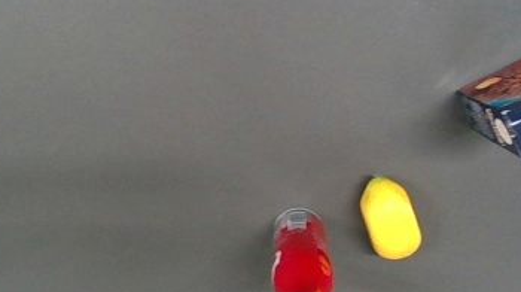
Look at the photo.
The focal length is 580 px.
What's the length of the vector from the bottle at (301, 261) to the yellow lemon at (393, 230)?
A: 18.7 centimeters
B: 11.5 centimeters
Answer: B: 11.5 centimeters
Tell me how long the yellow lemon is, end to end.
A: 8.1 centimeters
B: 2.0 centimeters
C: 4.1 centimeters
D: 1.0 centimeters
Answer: A: 8.1 centimeters
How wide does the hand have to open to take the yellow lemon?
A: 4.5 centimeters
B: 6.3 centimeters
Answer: A: 4.5 centimeters
